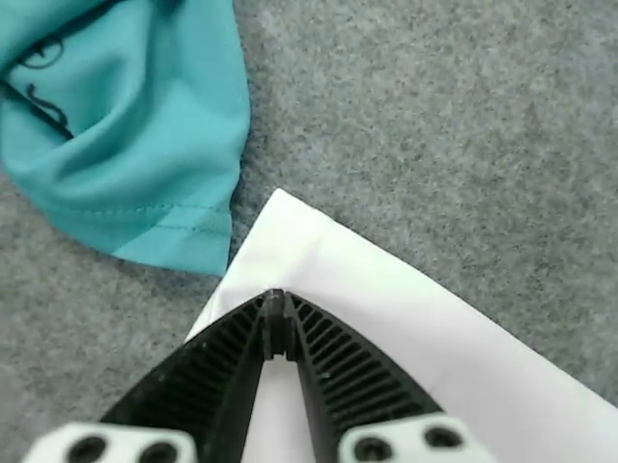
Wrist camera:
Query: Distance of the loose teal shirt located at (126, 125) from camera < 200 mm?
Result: Yes
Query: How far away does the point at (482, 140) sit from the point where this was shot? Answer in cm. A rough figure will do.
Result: 14 cm
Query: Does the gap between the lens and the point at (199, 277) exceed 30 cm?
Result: No
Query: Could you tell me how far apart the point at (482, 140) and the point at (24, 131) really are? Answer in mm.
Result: 133 mm
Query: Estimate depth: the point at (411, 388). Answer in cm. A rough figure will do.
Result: 9 cm
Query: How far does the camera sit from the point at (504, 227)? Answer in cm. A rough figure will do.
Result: 14 cm
